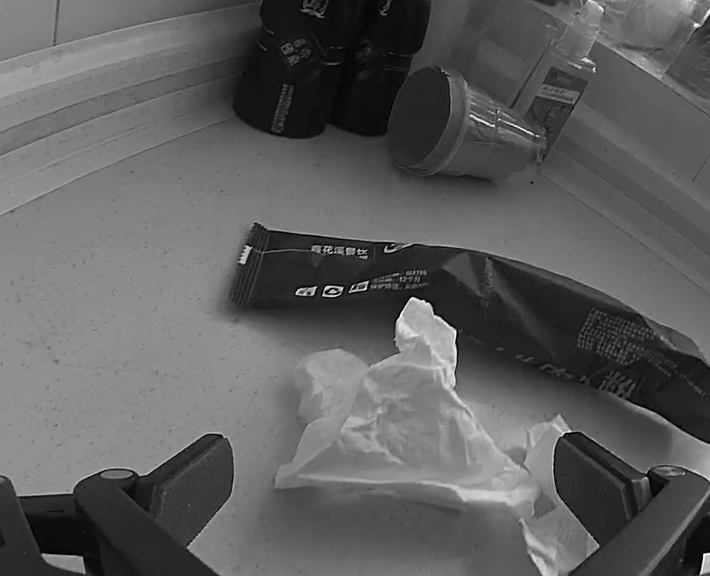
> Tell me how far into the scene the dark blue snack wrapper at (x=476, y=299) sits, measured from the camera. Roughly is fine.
Roughly 24 cm from the viewpoint.
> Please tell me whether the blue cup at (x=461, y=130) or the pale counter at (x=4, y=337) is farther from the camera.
The more distant is the blue cup.
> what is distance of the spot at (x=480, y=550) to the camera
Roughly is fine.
Approximately 19 cm.
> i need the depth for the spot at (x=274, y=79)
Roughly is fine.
Somewhere near 33 cm.
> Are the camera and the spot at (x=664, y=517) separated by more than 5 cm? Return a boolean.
True
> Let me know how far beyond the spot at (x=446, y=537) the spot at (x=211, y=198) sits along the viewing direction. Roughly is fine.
Depth difference is 10 cm.
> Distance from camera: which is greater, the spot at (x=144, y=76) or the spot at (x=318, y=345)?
Farther: the spot at (x=144, y=76)
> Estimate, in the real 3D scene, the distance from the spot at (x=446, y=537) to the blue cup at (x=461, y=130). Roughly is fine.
It comes to 23 cm.
